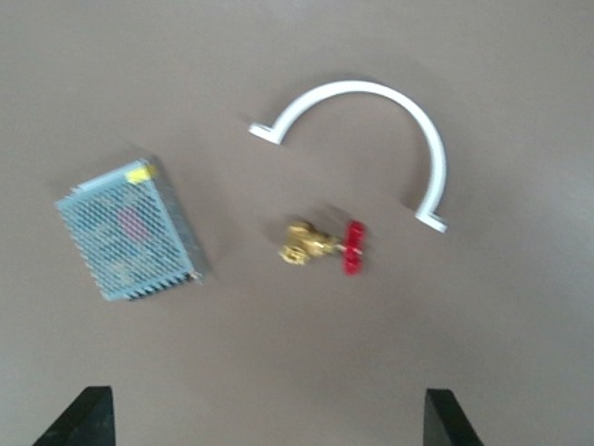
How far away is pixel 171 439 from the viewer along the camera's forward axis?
61.8cm

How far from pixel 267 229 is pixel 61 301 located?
246 mm

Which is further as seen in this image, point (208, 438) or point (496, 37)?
point (208, 438)

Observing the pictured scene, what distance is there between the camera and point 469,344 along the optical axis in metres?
0.544

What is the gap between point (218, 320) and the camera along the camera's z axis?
0.566 meters

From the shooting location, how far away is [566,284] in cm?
51.6

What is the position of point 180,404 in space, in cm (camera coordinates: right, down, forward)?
(-13.3, 20.7, 60.2)

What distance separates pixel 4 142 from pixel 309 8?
33.2 centimetres

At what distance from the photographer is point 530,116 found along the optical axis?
474 millimetres

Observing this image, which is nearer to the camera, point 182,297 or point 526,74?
point 526,74

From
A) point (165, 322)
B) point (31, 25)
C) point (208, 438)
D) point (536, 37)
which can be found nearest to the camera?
point (536, 37)

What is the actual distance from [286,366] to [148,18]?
1.239 ft

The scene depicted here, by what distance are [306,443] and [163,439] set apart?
16.8 cm

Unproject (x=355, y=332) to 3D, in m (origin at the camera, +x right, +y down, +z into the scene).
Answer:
(0.061, 0.115, 0.553)

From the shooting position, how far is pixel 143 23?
0.486m

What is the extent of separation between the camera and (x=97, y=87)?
1.665ft

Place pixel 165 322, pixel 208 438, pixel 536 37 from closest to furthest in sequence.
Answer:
pixel 536 37 < pixel 165 322 < pixel 208 438

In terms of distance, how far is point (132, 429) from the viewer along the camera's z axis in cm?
61.9

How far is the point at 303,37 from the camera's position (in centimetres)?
47.5

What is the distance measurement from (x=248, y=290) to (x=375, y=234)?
14.5 cm

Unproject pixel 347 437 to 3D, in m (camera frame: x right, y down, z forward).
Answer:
(0.057, 0.241, 0.592)

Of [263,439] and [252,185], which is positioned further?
[263,439]

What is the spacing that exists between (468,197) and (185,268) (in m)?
0.281
